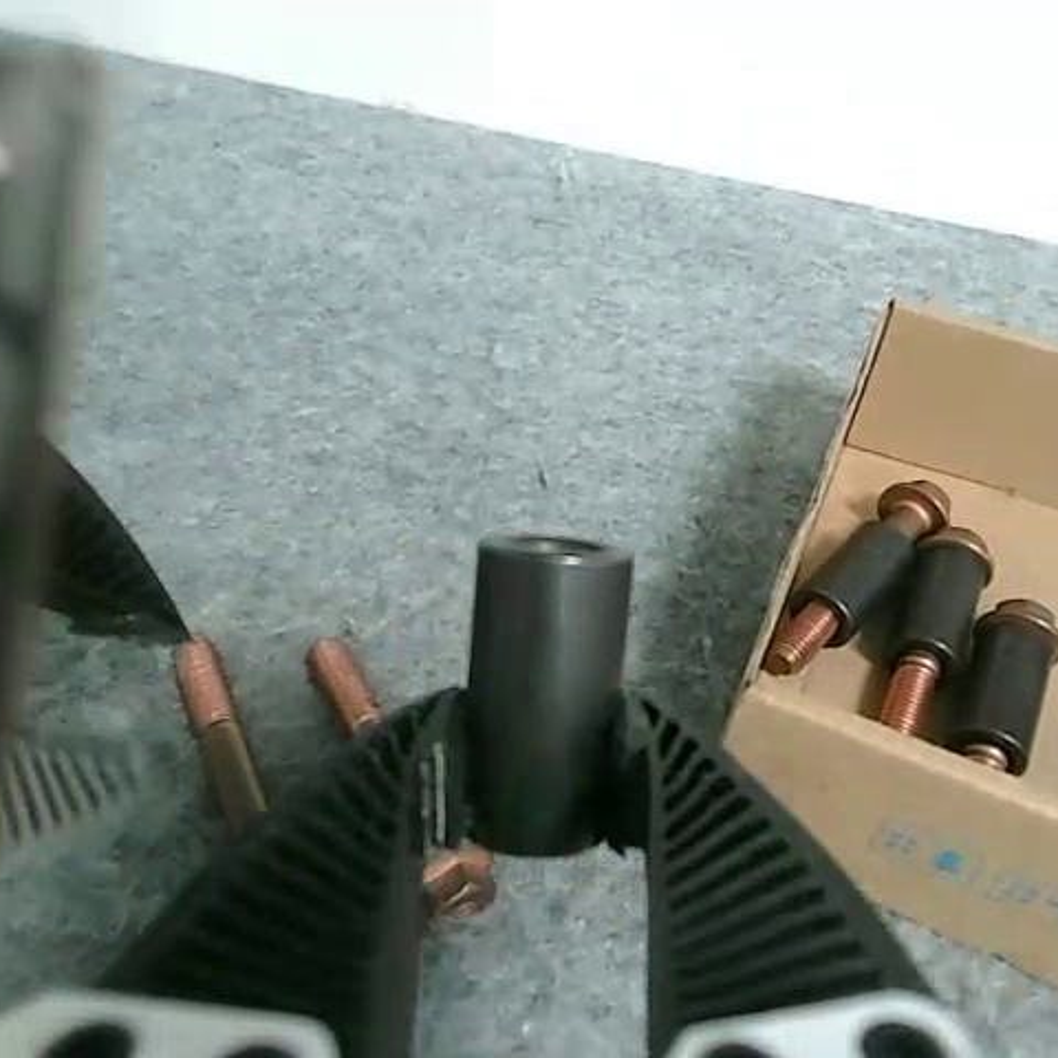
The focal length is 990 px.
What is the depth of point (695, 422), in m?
0.31
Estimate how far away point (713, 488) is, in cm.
29.1
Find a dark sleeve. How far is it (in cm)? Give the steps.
Pixel: (547, 686)
Edge pixels: (469, 690), (620, 702)
Size in the image = √((620 - 469)² + (702 - 690)²) = 151 px
Physical size ≈ 1.9 cm
Distance = focal length × physical size / size in the image = 990 × 1.9 / 151 = 12.5 cm
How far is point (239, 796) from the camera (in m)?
0.20
